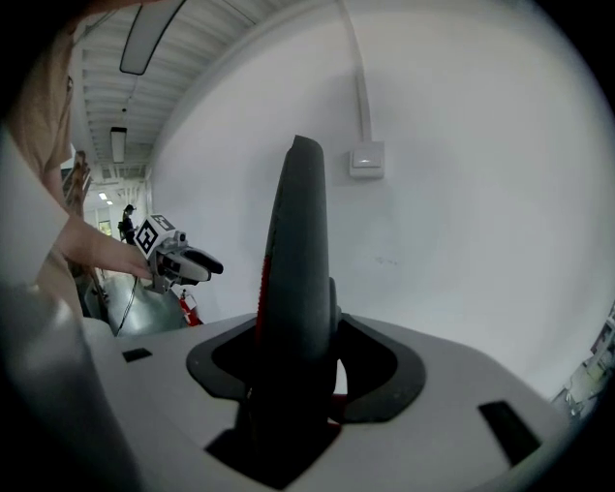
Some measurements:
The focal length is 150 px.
(1) Does the surface at 186,147 fall at a range of less than 2 metres from the camera?
Solution: Yep
(2) What's the range from the camera to the surface at 409,270? Answer in m. Just the number.
Solution: 0.363
(3) Report the point-to-point distance between the surface at 241,164 and the surface at 404,140. Answer in m. Just the number.
Solution: 0.614
